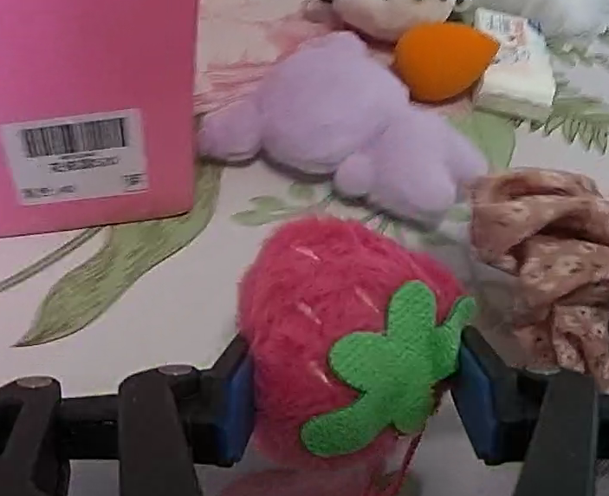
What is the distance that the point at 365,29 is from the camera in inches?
13.55

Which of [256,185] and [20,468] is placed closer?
[20,468]

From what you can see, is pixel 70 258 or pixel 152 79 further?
pixel 70 258

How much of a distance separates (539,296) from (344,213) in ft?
0.350

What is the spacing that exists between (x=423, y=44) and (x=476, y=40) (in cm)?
2.8

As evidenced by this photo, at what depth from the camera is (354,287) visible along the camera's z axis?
136 mm

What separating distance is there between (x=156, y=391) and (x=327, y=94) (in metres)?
0.186

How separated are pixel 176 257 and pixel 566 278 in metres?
0.141

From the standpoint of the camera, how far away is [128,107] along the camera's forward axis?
8.16 inches

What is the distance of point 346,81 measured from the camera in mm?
268

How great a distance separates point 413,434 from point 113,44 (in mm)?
141

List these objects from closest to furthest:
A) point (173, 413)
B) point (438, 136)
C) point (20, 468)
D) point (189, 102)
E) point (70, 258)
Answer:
point (20, 468) → point (173, 413) → point (189, 102) → point (70, 258) → point (438, 136)

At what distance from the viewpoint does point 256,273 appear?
0.473 ft

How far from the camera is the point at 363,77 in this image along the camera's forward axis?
27.2 cm

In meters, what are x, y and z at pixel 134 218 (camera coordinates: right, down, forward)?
(-0.067, -0.011, 0.250)

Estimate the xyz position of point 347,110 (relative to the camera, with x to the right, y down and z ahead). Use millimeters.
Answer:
(18, -56, 261)

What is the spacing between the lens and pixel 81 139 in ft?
0.692

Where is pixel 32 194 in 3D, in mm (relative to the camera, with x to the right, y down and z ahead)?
(-101, -18, 224)

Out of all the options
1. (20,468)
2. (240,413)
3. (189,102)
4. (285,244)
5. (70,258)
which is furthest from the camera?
(70,258)

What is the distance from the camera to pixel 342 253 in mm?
141

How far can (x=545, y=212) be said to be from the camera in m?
0.181

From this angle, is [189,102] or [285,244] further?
[189,102]

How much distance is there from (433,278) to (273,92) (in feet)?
0.475
